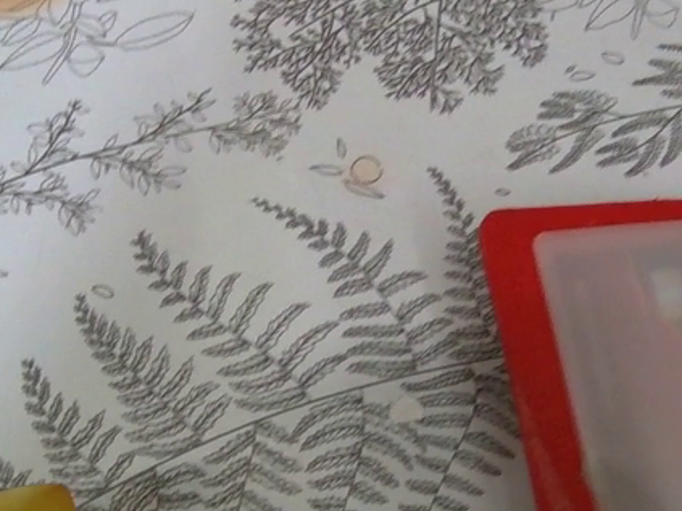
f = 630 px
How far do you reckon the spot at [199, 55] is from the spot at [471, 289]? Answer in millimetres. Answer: 92
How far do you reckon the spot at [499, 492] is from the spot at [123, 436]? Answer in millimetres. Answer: 83
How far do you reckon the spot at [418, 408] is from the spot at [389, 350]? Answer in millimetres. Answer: 14
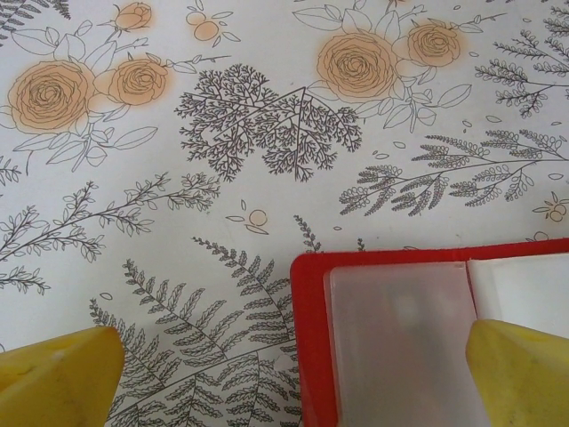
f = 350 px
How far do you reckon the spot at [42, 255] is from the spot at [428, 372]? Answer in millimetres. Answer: 158
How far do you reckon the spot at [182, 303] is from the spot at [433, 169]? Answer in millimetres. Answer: 121
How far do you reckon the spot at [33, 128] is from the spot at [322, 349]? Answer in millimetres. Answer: 161
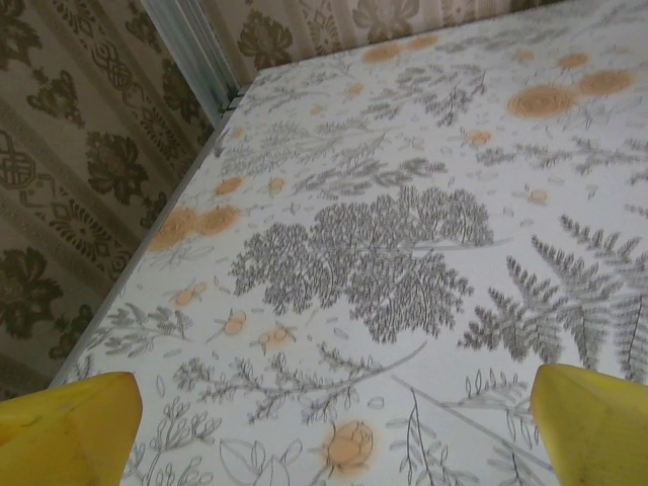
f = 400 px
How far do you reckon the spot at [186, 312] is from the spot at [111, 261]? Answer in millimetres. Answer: 165
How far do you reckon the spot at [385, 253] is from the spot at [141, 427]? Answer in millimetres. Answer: 154
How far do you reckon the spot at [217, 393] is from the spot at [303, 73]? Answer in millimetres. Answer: 343
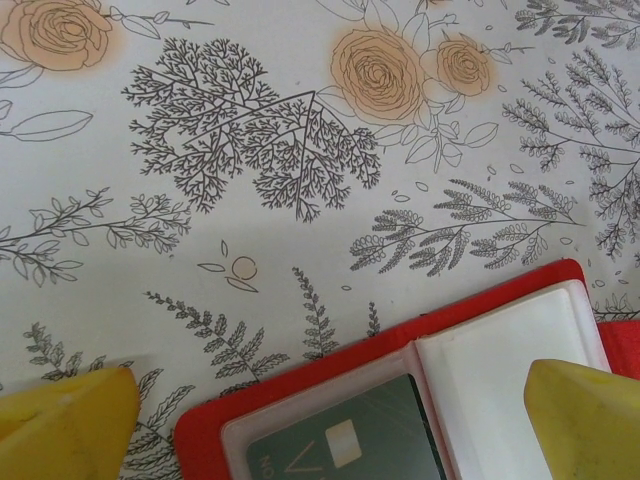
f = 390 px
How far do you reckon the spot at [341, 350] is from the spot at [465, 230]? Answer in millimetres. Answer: 67
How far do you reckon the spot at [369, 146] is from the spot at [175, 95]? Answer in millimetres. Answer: 68
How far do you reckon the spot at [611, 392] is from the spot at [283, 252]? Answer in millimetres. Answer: 88
